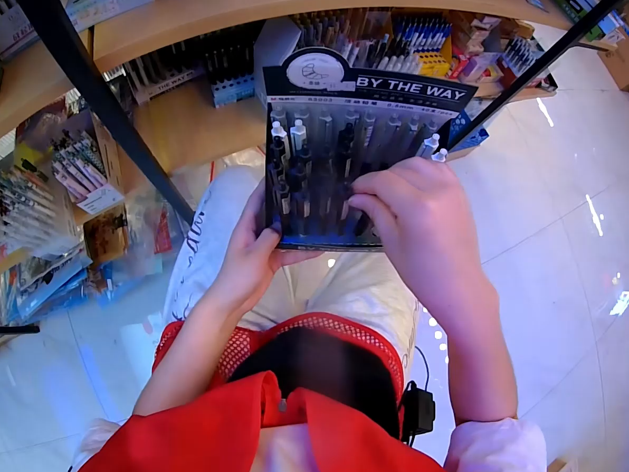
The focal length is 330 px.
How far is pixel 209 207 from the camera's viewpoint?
52.3 cm

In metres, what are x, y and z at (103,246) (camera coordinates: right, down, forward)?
(-0.691, 0.018, 0.904)

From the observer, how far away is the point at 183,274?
0.49 meters

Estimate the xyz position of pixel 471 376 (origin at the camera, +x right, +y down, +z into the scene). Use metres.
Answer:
(0.136, 0.118, 0.237)

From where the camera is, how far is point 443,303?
0.20 meters

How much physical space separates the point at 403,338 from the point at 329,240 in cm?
24.9

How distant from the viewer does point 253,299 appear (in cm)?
33.3

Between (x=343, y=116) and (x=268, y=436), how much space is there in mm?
279

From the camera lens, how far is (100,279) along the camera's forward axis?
879 mm

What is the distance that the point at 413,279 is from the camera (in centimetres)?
20.8

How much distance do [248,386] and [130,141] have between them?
0.36m

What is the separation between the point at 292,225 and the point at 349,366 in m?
0.20

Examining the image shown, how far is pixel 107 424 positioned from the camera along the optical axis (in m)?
0.24

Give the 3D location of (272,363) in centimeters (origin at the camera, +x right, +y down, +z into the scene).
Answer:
(-5.2, 15.7, 37.9)

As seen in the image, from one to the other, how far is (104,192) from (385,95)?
474 millimetres

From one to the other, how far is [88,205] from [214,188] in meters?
0.24

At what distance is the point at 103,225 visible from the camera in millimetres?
897

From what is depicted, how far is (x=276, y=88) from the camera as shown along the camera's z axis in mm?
227
